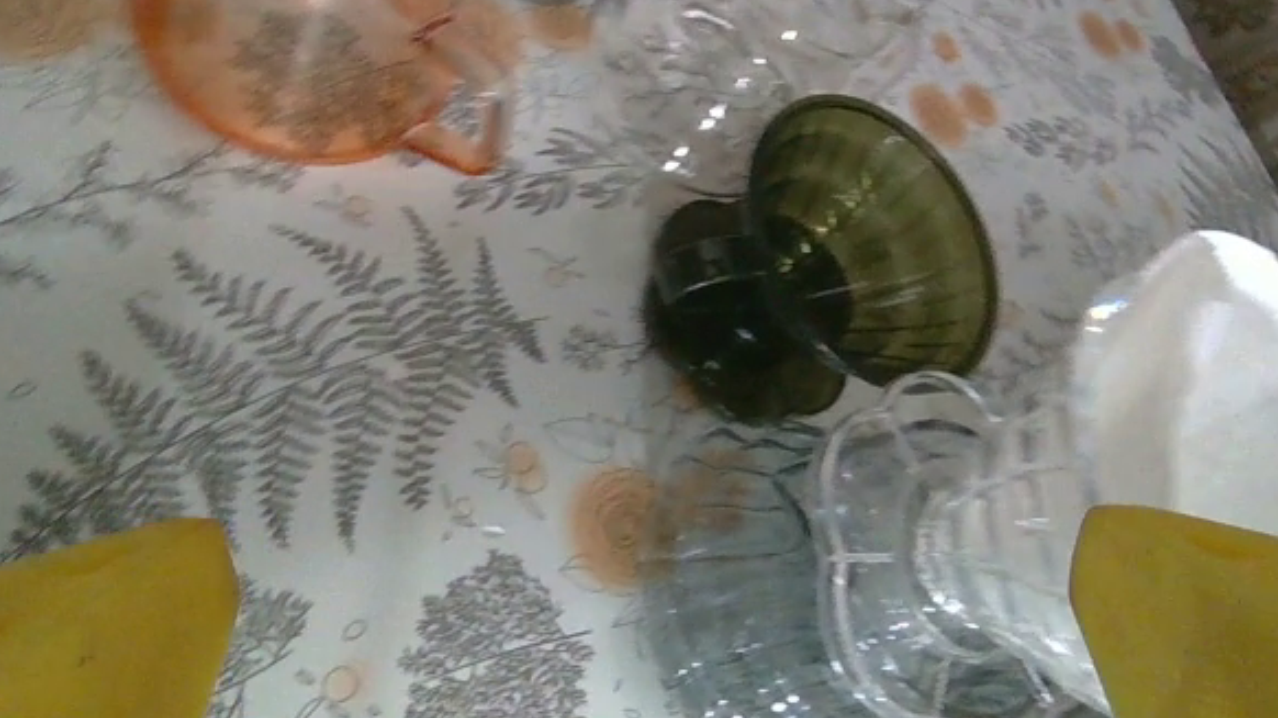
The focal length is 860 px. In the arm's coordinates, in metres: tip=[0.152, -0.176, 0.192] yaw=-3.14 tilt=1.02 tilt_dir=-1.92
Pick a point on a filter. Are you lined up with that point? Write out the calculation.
Filter: at (1222, 367)
Spot straight below the gripper: (333, 628)
Gap right in the picture ≈ 0.107 m
Gap up in the picture ≈ 0.034 m
Picture right, in the arm's axes = (cos(yaw), sin(yaw)) = (cos(-3.14), sin(-3.14)) = (-1.000, -0.002)
Picture up, in the arm's axes = (-sin(yaw), cos(yaw)) = (0.002, -1.000)
Move = gap right · picture right + gap up · picture up = 0.107 · (-1.000, -0.002) + 0.034 · (0.002, -1.000) = (-0.107, -0.034) m
Target = tip + move = (0.152, -0.176) + (-0.107, -0.034) = (0.045, -0.210) m
Distance to move = √((-0.107)² + (-0.034)²) = 0.112 m
Lined up (within 0.02 m)? 0.112 ≥ 0.02, so no
